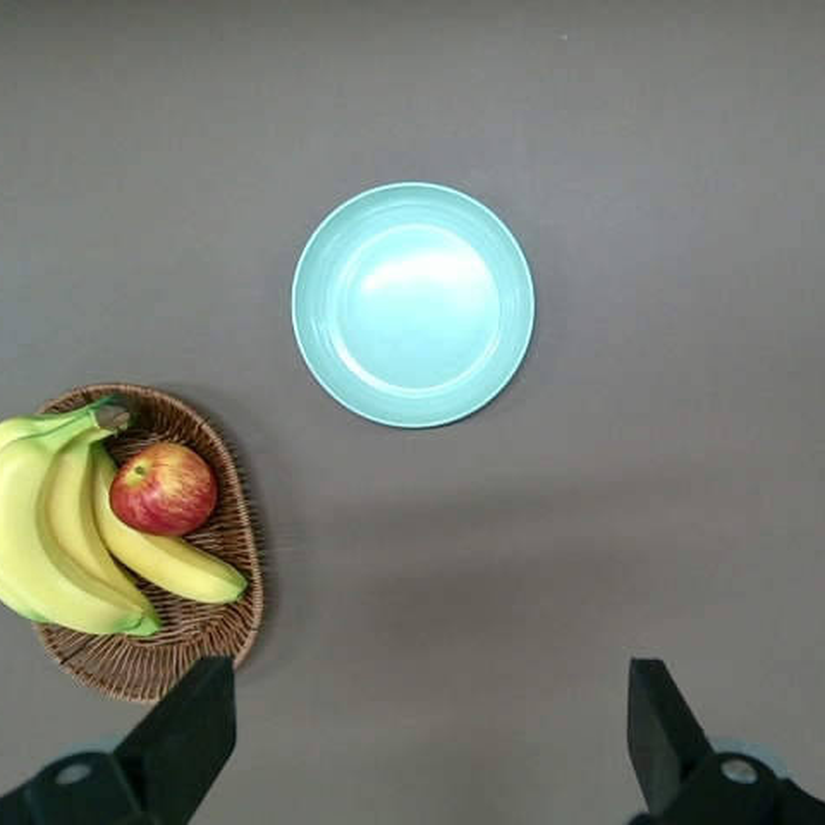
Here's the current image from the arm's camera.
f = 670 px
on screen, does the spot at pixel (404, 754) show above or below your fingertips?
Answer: below
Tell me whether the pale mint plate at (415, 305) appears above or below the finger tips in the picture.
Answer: above
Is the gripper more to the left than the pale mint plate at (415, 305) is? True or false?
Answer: false
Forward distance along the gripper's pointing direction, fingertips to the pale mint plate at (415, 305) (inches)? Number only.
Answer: 16.1
